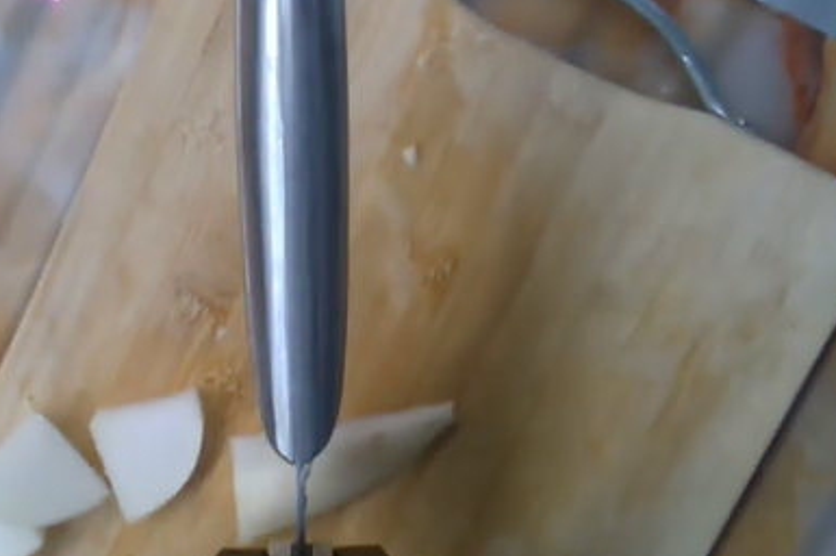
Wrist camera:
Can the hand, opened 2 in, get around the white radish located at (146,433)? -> Yes.
